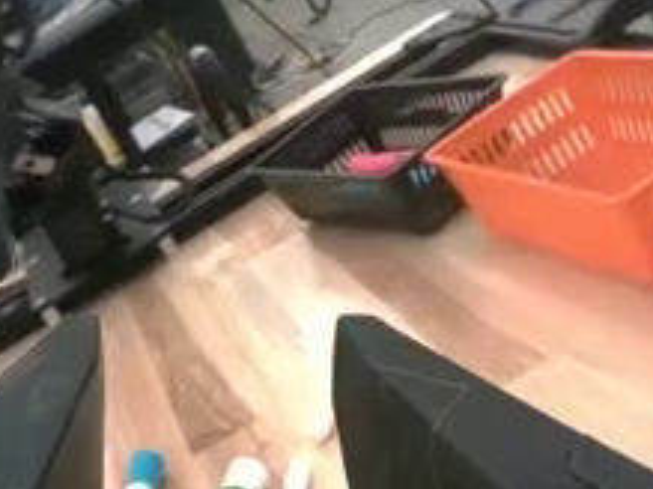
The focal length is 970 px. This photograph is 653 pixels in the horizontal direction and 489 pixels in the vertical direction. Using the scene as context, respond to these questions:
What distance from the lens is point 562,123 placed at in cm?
57.4

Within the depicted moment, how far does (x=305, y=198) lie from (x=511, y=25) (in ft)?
0.80

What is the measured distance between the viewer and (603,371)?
1.394 ft

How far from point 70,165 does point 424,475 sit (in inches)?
26.76

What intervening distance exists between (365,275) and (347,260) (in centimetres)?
3.1

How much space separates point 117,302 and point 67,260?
2.57 inches

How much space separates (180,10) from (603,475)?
1.23 m

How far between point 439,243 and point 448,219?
2.3 centimetres

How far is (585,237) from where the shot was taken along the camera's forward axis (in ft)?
1.53

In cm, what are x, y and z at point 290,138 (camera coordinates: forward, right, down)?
(73.7, -2.9, -8.0)

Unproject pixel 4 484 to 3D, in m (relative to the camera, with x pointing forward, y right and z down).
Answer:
(0.065, -0.022, 0.017)

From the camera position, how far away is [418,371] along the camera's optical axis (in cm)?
9.4

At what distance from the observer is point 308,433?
47.4cm

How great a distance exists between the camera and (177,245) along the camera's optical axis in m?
0.76

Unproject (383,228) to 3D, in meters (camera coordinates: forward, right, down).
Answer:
(0.625, 0.032, -0.011)

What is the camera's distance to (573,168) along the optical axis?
57.4 centimetres

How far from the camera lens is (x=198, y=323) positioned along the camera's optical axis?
2.068 feet

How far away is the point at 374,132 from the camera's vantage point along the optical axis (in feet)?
2.42
